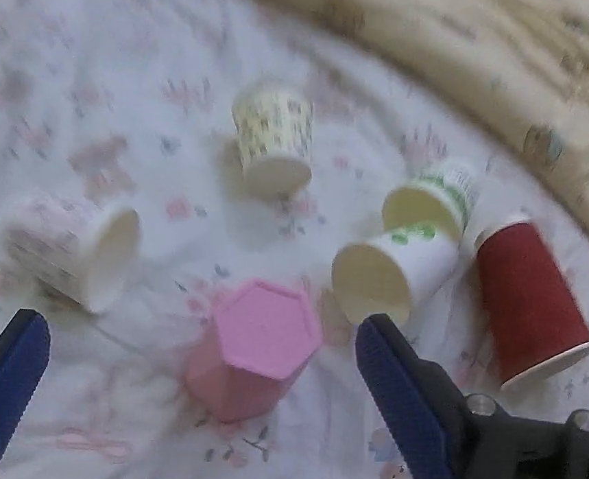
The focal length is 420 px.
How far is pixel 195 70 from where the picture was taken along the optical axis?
0.405 m

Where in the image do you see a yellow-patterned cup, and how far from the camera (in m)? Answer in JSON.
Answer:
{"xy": [275, 140], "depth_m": 0.309}

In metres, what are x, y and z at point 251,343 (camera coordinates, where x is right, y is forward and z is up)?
(-0.018, 0.189, -0.048)

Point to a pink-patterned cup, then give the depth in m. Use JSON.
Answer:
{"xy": [76, 250], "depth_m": 0.213}

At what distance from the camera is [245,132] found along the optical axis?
326 mm

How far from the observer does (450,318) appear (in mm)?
333

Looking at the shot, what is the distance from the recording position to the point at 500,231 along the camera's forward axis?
12.90 inches

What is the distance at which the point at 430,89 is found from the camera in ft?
1.538

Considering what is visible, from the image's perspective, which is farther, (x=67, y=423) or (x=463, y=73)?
(x=463, y=73)

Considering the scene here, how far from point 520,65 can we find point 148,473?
1.969 ft

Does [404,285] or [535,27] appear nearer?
[404,285]

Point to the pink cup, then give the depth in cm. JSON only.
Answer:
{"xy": [254, 353], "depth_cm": 18.7}

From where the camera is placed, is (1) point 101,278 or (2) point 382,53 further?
(2) point 382,53

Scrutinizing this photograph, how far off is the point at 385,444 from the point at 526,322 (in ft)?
0.447

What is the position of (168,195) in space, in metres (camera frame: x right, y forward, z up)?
(-0.099, 0.320, 0.034)

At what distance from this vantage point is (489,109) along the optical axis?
435 millimetres

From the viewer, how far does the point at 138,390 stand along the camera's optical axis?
244 mm

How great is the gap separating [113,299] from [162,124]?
17.3 centimetres

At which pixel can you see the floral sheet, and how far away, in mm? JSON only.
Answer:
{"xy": [131, 462], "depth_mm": 215}

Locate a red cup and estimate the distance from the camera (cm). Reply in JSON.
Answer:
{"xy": [532, 305], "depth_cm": 28.7}

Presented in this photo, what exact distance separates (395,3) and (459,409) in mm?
497

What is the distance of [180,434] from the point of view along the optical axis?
0.238 meters
